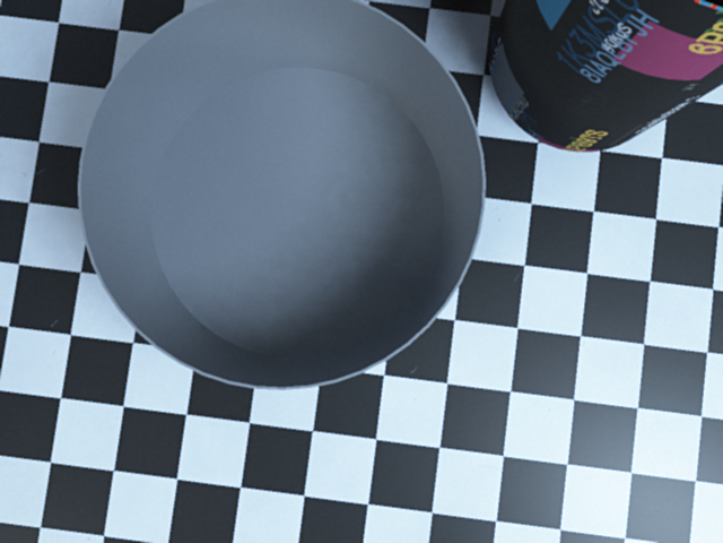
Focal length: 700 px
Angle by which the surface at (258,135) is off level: 0°
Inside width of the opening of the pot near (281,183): 17 cm
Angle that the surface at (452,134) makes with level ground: 84°
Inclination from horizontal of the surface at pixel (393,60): 84°
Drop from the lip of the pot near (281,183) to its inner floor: 7 cm
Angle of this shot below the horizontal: 86°
